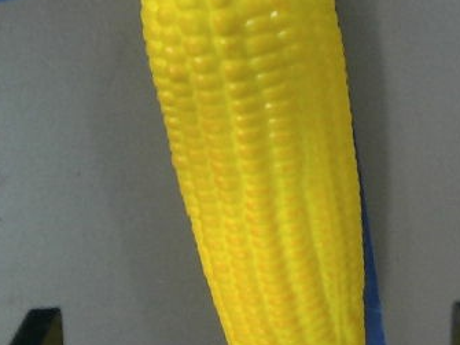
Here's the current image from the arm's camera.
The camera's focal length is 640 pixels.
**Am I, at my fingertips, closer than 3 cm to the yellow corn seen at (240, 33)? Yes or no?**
no

